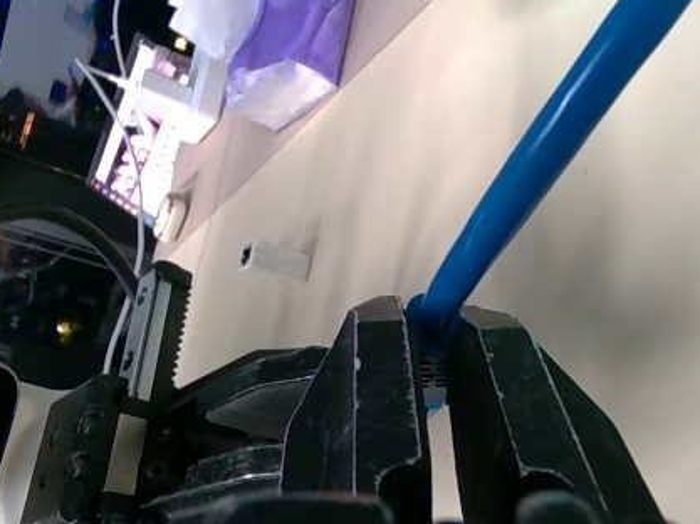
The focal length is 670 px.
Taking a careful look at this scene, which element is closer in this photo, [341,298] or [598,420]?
[598,420]

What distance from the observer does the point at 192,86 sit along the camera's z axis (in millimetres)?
675

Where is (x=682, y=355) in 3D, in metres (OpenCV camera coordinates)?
(0.081, 0.023, 0.157)

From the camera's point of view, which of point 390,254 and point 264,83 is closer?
point 390,254

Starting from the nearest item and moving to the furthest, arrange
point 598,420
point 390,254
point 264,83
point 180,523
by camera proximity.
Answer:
1. point 598,420
2. point 180,523
3. point 390,254
4. point 264,83

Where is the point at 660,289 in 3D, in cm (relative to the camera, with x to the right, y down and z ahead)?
(8.1, 0.7, 16.9)

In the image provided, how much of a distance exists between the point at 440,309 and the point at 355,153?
262 mm

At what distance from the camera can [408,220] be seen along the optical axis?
284 millimetres

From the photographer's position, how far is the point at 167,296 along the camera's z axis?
0.189 meters

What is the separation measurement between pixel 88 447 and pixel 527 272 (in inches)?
5.45

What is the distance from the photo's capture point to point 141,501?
0.159m

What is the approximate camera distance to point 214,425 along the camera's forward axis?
0.560ft

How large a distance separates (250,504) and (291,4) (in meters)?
0.406

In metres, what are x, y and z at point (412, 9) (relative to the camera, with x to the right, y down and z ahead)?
(0.032, -0.129, 0.347)

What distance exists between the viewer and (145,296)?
0.189 meters

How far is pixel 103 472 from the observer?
0.514ft

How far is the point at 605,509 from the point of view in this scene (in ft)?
0.215

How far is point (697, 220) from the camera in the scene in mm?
167

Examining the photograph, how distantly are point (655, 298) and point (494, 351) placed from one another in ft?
0.338

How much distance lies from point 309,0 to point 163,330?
0.965ft

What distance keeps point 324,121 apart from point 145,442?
0.272m

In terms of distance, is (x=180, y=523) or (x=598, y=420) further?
(x=180, y=523)

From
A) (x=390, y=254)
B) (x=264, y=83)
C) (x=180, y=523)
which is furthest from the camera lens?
(x=264, y=83)
